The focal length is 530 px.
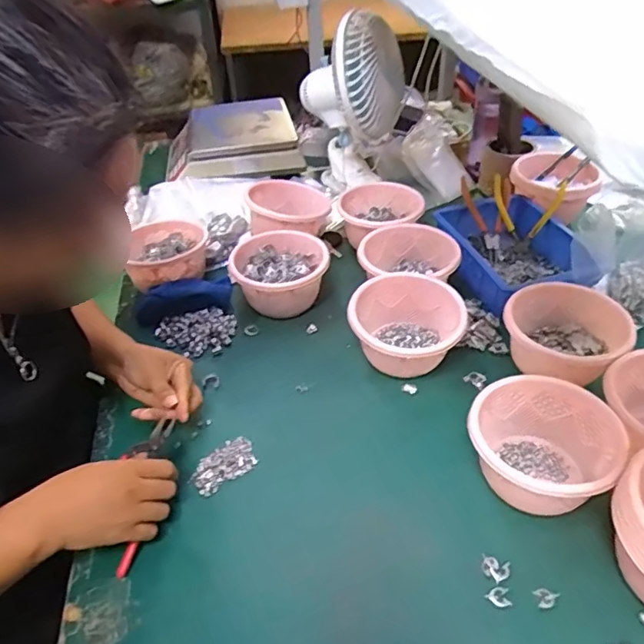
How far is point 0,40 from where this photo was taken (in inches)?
12.76

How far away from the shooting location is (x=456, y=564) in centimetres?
52.2

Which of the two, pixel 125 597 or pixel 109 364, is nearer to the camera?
pixel 125 597

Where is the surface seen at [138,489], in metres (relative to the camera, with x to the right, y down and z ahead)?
(-0.183, 0.167, 0.524)

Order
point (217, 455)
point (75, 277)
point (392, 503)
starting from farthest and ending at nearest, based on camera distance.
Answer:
point (217, 455) → point (392, 503) → point (75, 277)

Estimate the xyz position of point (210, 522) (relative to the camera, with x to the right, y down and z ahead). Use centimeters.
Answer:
(-12.2, 22.0, 57.6)

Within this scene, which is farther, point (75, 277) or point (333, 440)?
point (333, 440)

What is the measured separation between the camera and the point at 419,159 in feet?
3.564

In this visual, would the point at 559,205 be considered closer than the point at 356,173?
Yes

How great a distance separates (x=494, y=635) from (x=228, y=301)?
565 mm

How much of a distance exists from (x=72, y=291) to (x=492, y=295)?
0.586m

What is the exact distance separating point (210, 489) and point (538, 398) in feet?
1.283

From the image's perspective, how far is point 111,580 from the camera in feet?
1.729

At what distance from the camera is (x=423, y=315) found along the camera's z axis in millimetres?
763

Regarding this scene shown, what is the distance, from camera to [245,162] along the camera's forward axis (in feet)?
3.561

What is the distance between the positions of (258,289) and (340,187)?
0.433 meters

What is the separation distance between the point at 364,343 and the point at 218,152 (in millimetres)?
599

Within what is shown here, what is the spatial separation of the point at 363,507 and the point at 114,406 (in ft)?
1.176

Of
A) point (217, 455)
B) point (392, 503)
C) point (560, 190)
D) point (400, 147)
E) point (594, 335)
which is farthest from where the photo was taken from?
point (400, 147)

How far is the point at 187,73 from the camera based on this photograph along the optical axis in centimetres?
212.1

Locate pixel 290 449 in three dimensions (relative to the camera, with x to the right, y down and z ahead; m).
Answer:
(-0.038, 0.154, 0.634)

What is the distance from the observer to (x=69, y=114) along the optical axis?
0.358 metres

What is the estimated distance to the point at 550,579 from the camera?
50.8cm
